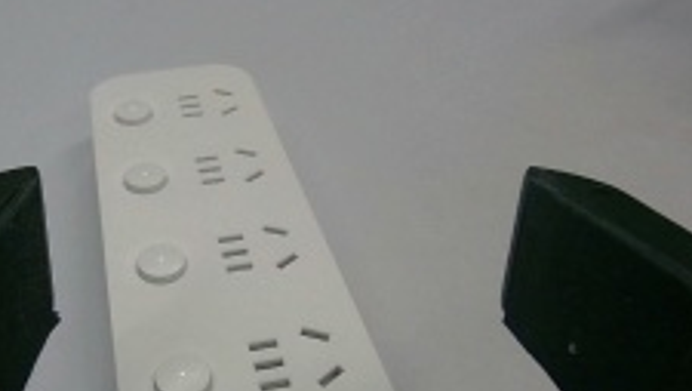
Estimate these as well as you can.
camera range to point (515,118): 328 mm
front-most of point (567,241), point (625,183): point (567,241)
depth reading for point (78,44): 364 mm
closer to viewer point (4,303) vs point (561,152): point (4,303)
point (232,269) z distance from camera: 198 mm
